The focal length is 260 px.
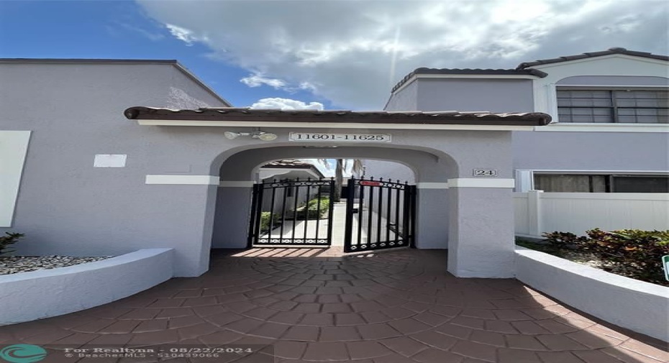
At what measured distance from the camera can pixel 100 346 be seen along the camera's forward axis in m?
2.84

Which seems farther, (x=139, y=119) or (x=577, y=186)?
(x=577, y=186)

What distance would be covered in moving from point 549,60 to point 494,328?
995cm

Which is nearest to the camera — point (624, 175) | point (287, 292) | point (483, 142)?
point (287, 292)

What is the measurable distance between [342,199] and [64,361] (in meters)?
33.4

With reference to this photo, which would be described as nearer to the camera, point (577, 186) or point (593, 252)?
point (593, 252)

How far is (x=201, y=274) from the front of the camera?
17.0 feet

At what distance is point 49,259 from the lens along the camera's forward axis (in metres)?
4.91

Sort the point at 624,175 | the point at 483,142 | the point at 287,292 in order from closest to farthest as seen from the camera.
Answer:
1. the point at 287,292
2. the point at 483,142
3. the point at 624,175

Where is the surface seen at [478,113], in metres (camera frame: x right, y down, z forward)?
(2.71, -1.27, 4.96)

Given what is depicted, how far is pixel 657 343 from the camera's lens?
299 centimetres

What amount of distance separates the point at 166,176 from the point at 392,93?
10133 millimetres

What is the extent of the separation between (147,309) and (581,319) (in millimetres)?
5951

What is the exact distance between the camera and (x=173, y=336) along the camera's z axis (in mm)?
3049

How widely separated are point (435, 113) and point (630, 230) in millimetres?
4546

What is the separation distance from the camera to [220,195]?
7.55 meters

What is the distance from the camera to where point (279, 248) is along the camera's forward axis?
7.71 m

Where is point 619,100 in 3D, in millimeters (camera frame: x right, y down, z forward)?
(9875, -2789, 9141)

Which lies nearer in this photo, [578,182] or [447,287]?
[447,287]

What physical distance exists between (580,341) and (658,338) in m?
0.95

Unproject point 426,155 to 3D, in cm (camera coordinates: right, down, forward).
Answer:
(273, -77, 785)

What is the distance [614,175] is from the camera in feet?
29.1

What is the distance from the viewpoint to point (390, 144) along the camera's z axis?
5270mm
